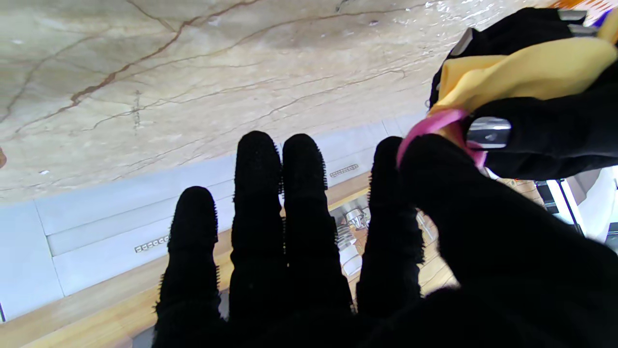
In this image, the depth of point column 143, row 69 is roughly 16 centimeters.
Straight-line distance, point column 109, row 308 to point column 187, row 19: 36 centimeters.
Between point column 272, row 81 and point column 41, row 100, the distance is 16 centimeters.
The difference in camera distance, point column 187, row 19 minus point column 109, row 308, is -19 centimeters.
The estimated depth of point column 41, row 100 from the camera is 16 centimeters.
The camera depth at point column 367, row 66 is 29 centimeters.
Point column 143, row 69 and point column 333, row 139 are 44 centimeters apart.
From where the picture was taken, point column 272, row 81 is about 24 centimeters away.
